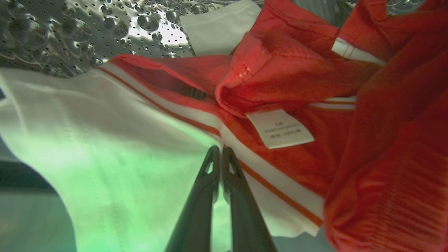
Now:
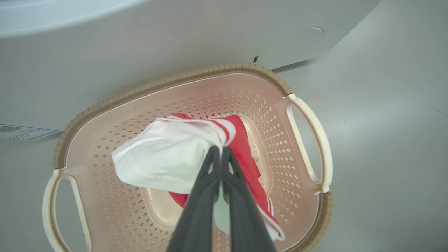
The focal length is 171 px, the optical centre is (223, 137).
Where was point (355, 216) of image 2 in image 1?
out of view
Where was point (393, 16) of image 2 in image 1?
out of view
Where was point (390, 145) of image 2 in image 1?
out of view
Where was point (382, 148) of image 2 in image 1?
out of view
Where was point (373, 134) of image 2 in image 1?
out of view
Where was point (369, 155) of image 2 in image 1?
out of view
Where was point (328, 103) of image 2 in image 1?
out of view
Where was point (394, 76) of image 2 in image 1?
out of view
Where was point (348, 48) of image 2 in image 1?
out of view
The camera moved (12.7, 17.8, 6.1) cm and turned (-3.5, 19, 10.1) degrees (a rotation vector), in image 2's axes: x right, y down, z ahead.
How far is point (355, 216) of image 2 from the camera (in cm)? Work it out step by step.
Same point in image 1: out of view, so can't triangulate
Depth by eye ≈ 34.1 cm
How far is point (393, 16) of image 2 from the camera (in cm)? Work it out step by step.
Same point in image 1: out of view, so can't triangulate
Depth by eye ≈ 41.2 cm
